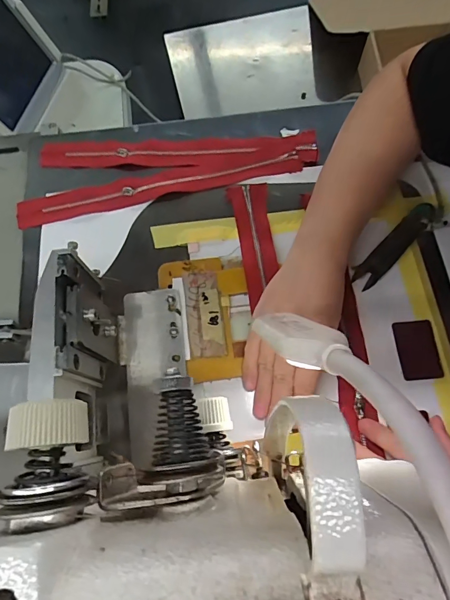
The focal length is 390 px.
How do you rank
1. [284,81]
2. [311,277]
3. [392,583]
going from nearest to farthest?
[392,583]
[311,277]
[284,81]

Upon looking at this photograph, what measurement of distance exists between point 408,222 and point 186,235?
0.213m

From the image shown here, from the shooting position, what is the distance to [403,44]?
2.392 ft

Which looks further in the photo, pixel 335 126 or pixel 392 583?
pixel 335 126

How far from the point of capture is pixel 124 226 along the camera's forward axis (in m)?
0.393

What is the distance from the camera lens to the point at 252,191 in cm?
40.0

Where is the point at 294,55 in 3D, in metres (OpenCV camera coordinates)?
(0.147, -0.521, 0.835)

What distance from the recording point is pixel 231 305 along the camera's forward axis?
1.194ft

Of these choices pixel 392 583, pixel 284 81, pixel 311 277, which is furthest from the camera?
pixel 284 81

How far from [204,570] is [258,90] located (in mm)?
898

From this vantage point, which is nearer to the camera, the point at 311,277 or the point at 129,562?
the point at 129,562

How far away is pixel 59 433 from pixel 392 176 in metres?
0.366

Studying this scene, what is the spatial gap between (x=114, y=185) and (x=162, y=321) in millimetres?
158

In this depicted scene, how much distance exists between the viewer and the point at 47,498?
97 millimetres

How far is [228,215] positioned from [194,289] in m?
0.087

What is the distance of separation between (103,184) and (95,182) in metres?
0.010

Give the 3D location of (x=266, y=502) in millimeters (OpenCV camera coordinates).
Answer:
(13, 63, 121)

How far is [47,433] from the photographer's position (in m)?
0.097

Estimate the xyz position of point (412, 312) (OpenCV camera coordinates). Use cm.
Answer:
(17.1, 1.1, 35.9)

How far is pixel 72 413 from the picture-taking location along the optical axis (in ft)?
0.337

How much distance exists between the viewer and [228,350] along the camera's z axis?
0.345m

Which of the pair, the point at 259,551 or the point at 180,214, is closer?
the point at 259,551

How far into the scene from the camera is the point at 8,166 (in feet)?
1.435
